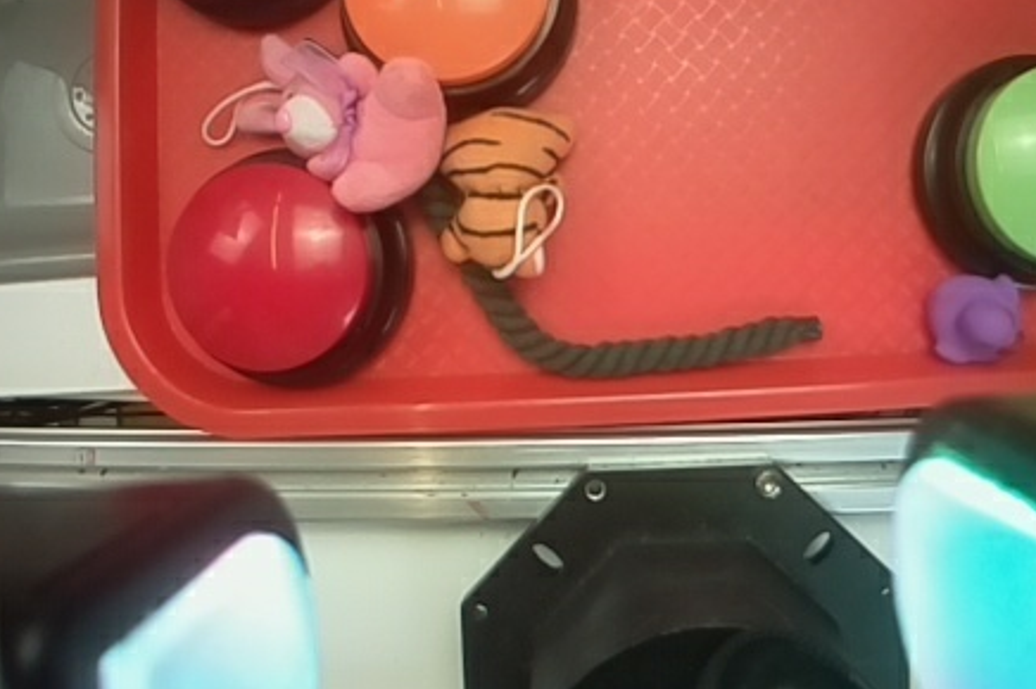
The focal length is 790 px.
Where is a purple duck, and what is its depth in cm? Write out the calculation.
Pixel: (982, 317)
Edges: (927, 319), (1020, 319)
Apparent size = 1020 - 927 = 93 px
Physical size ≈ 3.3 cm
Depth = focal length * physical size / apparent size = 790 * 3.3 / 93 = 28.0 cm
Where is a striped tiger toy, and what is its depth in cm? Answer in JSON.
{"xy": [502, 177], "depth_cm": 27.1}
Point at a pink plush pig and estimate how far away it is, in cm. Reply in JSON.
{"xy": [367, 122], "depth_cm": 26.1}
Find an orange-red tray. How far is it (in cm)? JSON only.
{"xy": [654, 46], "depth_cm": 30.6}
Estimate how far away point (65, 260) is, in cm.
30.0
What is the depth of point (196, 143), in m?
0.301
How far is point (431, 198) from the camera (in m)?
0.290
